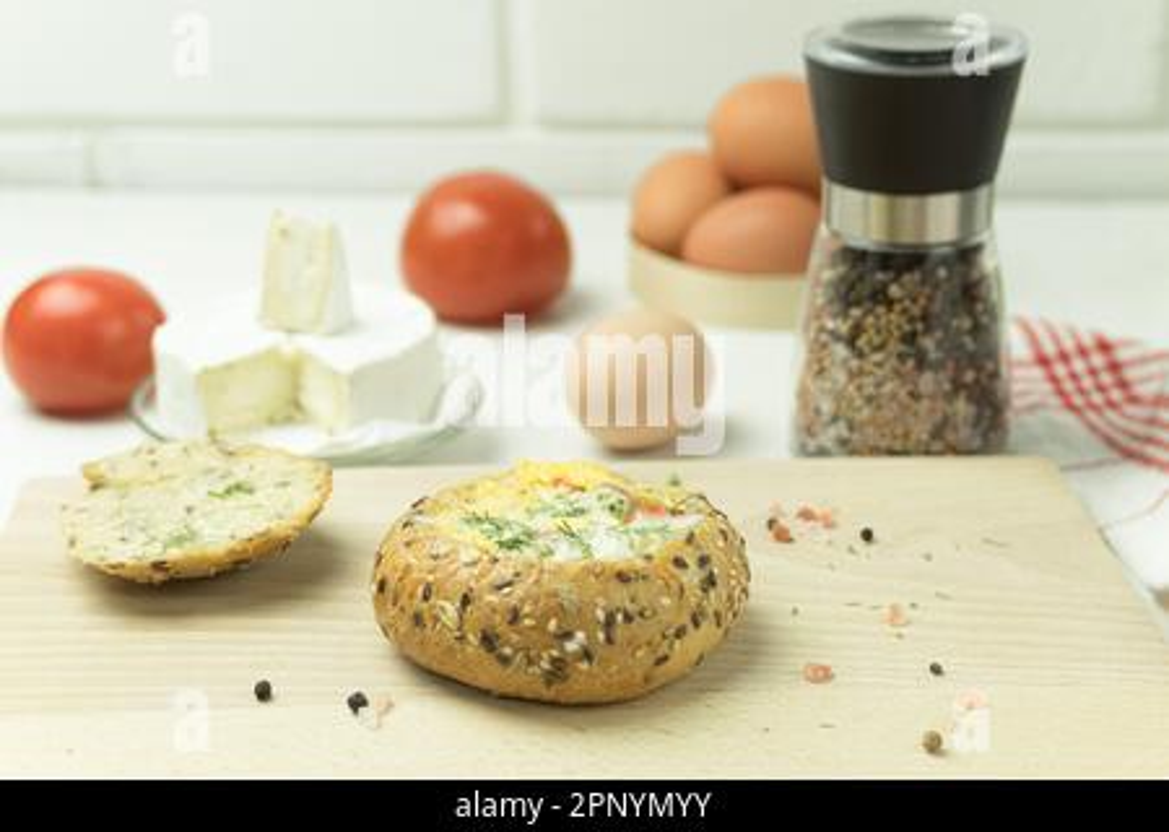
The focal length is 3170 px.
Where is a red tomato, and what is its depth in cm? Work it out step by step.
Pixel: (484, 248)
Opposite edges: (403, 240), (570, 258)
Span in pixels = √((570 − 403)² + (258 − 240)²) = 168 px
Physical span ≈ 6.2 cm
Distance from the camera = focal length × physical span / span in pixels = 3170 × 6.2 / 168 = 117.0 cm
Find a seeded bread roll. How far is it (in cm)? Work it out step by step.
Pixel: (559, 583)
Opposite edges: (372, 583), (749, 578)
Span in pixels = √((749 − 372)² + (583 − 578)²) = 377 px
Physical span ≈ 10.3 cm
Distance from the camera = focal length × physical span / span in pixels = 3170 × 10.3 / 377 = 86.6 cm
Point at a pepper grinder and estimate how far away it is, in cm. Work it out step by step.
Pixel: (907, 240)
Opposite edges: (897, 453), (918, 16)
Span in pixels = √((918 − 897)² + (453 − 16)²) = 438 px
Physical span ≈ 13.6 cm
Distance from the camera = focal length × physical span / span in pixels = 3170 × 13.6 / 438 = 98.4 cm
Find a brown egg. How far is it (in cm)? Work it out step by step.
Pixel: (637, 378)
Opposite edges: (578, 417), (700, 336)
Span in pixels = √((700 − 578)² + (417 − 336)²) = 146 px
Physical span ≈ 4.8 cm
Distance from the camera = focal length × physical span / span in pixels = 3170 × 4.8 / 146 = 104.2 cm
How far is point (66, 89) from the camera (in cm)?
134.0
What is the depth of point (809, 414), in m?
1.020
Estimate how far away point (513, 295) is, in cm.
117.0
